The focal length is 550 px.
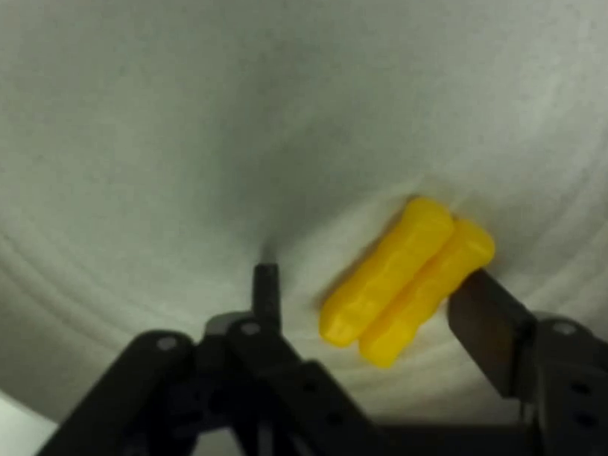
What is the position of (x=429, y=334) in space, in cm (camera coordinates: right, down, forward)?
(3.8, 3.2, 16.9)

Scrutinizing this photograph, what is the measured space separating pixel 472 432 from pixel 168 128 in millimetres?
102

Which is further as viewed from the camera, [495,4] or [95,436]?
[495,4]

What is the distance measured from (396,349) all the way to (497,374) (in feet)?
0.098

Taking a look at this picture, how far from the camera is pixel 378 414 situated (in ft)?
0.552

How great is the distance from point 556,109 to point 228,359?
0.101 meters

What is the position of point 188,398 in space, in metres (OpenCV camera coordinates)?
(-0.024, 0.036, 0.113)

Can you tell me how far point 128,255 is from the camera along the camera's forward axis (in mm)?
163

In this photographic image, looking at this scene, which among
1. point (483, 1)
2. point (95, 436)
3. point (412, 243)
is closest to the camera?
point (95, 436)

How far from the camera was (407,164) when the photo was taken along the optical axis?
0.486 feet

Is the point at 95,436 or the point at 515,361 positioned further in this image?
the point at 515,361

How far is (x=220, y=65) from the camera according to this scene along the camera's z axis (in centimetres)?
13.7

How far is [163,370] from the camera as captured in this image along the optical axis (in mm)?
106

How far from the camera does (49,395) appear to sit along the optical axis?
15.6 centimetres

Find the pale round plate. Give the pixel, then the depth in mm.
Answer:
(95,121), 145 mm

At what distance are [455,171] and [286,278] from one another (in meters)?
0.057

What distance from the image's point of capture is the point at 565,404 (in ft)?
0.312

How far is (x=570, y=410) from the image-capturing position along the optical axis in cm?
9.4
